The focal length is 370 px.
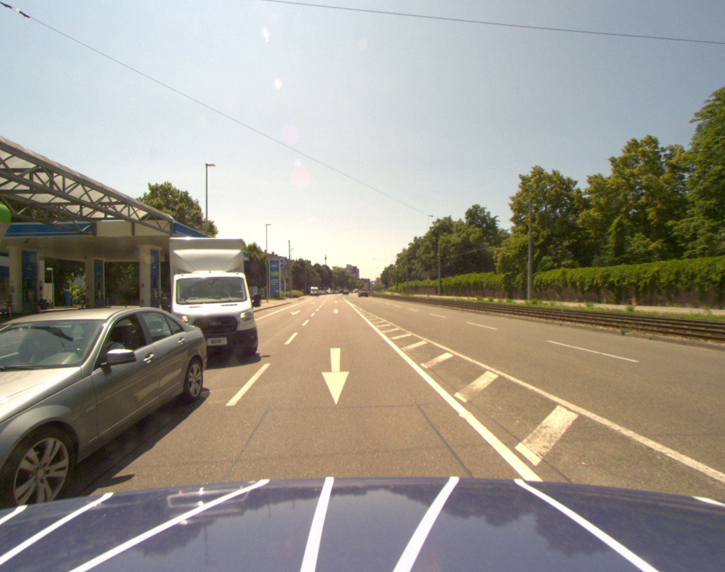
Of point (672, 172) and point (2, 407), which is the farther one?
point (672, 172)

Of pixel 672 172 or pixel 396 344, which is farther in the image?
pixel 672 172

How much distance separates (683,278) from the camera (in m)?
24.1

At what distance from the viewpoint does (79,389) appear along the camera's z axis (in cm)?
296

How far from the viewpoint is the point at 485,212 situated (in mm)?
76656

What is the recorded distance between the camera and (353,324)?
17.1 metres

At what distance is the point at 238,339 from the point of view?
799 centimetres

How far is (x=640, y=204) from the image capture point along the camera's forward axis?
1427 inches

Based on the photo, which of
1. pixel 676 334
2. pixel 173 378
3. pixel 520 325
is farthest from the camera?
pixel 520 325

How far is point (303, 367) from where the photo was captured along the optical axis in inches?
312

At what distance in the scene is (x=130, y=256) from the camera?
30.6m

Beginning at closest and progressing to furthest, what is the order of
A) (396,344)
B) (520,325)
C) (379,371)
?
(379,371)
(396,344)
(520,325)

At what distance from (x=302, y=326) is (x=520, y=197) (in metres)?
38.6

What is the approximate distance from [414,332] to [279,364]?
6.67 m

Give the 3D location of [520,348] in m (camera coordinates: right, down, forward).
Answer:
(4.08, 1.67, 10.09)

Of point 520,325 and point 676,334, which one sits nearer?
point 676,334

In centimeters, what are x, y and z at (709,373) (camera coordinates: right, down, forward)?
(643, 165, 750)

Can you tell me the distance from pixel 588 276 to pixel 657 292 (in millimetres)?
6099

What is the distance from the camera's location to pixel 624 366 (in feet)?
26.7

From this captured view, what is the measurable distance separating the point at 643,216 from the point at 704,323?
2536cm

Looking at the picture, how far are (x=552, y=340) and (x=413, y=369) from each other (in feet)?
21.1

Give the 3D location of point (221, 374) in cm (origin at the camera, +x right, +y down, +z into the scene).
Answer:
(-300, 187, 747)

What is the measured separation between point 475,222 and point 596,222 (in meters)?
39.8
